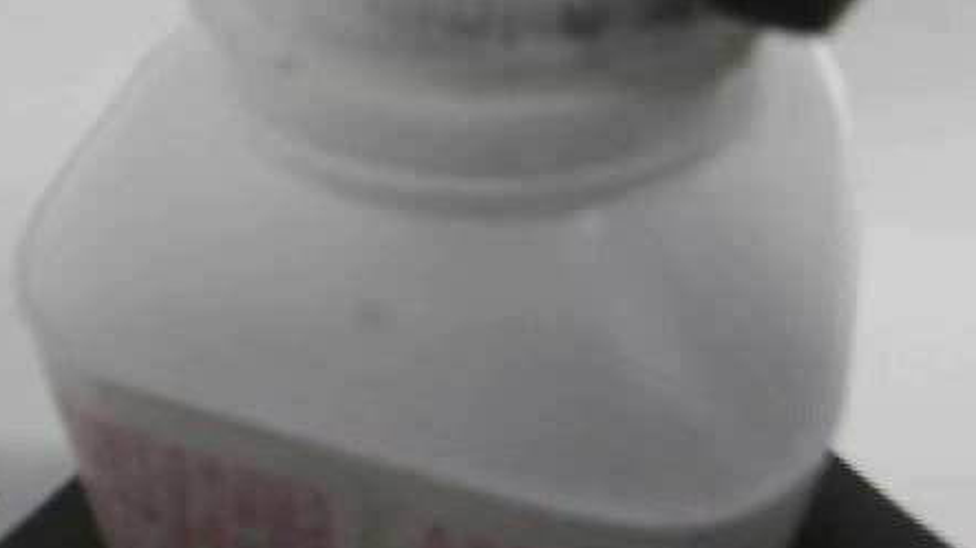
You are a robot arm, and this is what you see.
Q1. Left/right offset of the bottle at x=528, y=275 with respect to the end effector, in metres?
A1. 0.012 m to the right.

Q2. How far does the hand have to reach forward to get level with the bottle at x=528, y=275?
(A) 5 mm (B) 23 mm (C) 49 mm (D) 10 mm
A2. C

